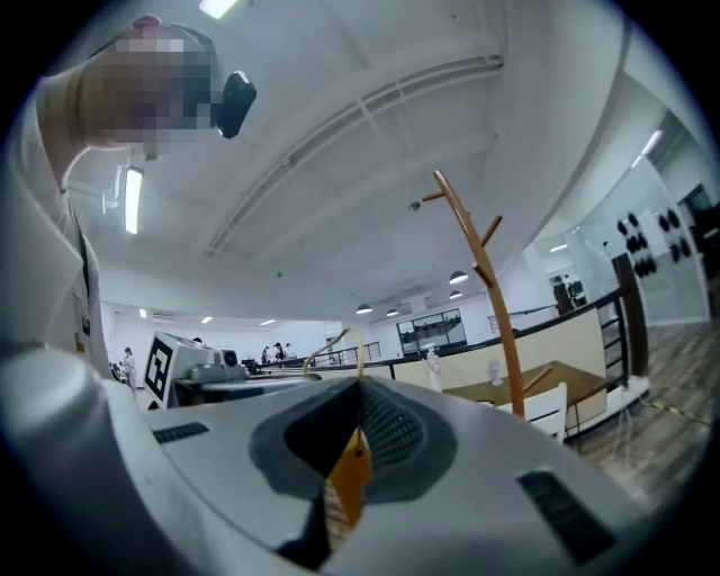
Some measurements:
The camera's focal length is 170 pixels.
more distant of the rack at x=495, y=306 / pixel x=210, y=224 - Pixel x=210, y=224
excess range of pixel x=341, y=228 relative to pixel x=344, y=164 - 140 centimetres
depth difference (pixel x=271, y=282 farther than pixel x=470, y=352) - 297 centimetres
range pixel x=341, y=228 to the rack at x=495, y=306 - 360 centimetres
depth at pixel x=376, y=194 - 281 centimetres
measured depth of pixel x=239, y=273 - 348 centimetres
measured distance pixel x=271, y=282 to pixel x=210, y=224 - 206 centimetres
